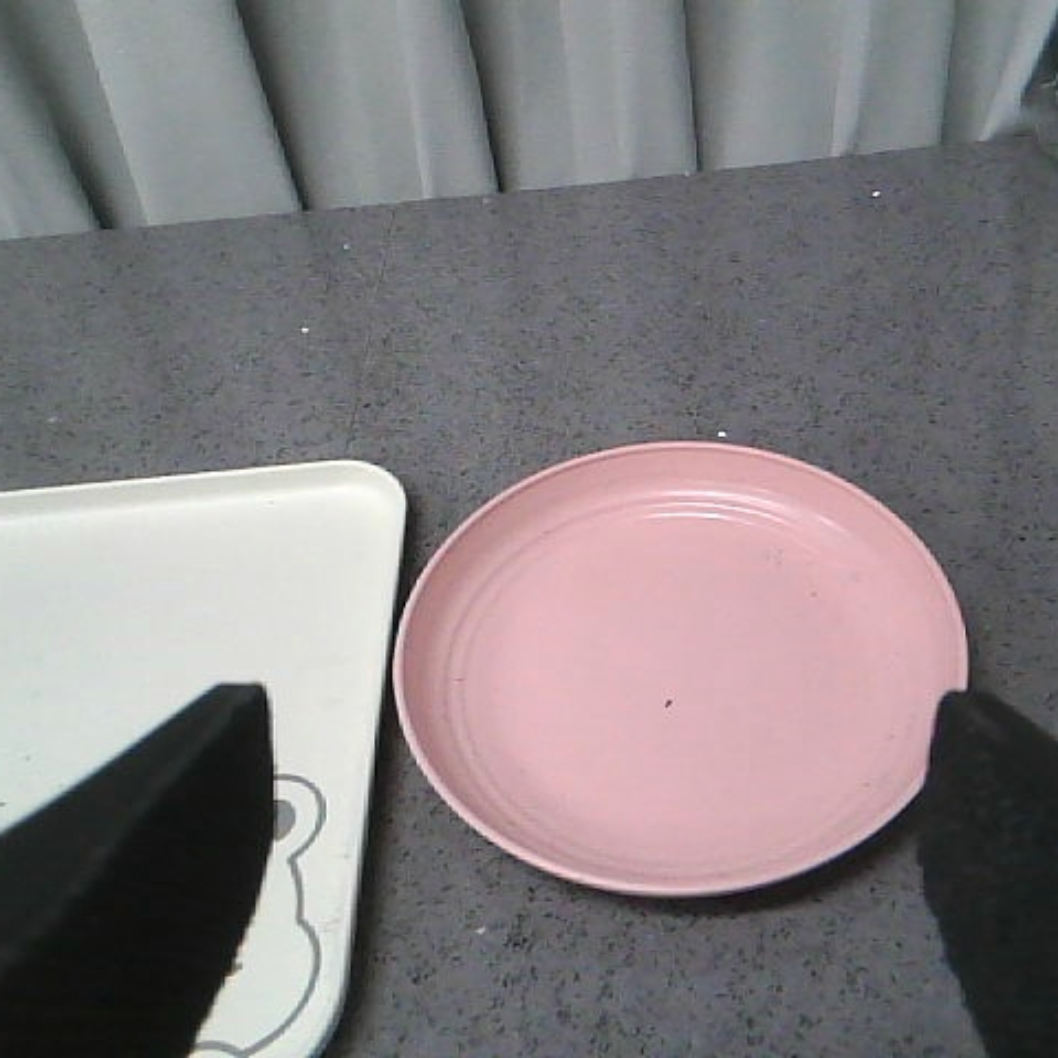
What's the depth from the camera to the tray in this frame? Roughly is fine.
0.45 metres
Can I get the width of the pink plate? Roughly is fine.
0.20 metres
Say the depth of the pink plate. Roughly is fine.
0.40 metres
